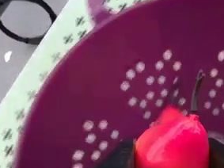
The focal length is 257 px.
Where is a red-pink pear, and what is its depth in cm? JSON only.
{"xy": [172, 154], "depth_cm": 8.7}
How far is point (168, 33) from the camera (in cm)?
10.8
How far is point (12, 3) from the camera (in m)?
1.361
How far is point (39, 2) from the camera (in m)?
1.141
